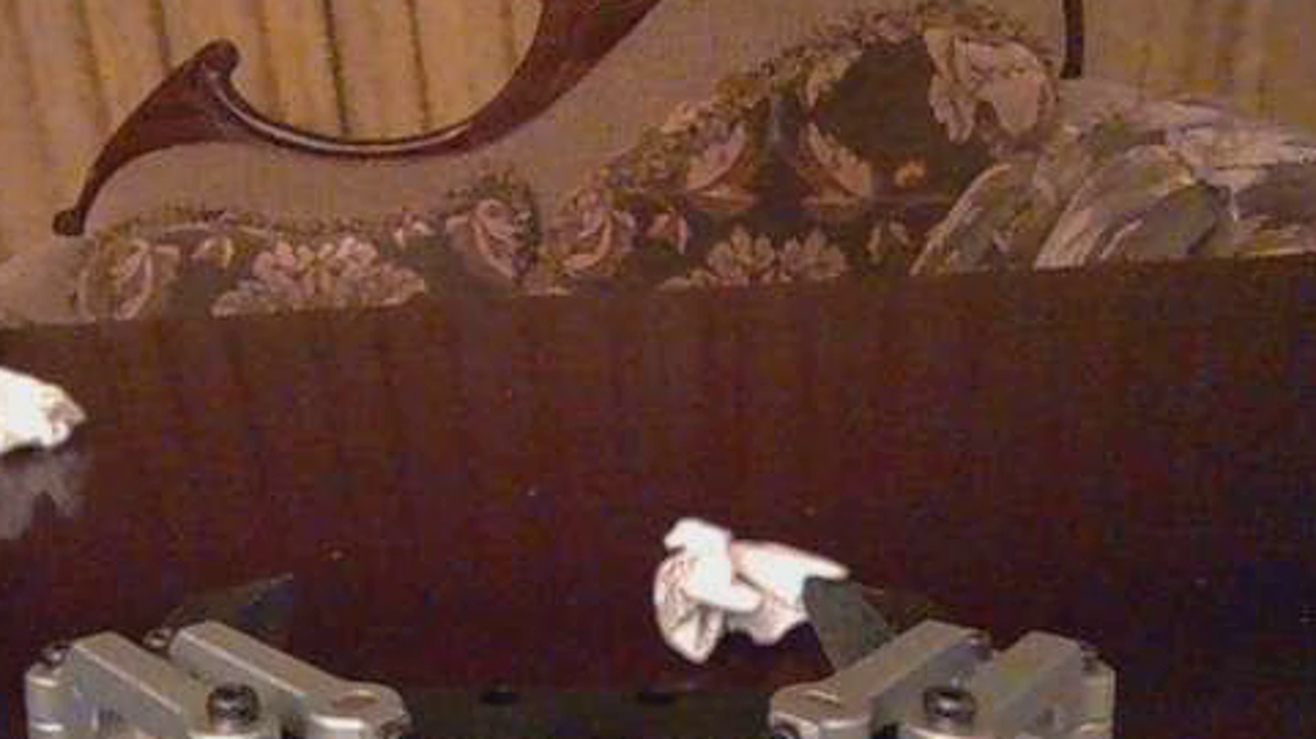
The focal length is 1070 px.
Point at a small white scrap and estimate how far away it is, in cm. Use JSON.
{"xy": [4, 409], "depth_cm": 48.1}
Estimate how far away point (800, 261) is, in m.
1.43
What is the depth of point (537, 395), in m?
0.49
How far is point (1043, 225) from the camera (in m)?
1.05
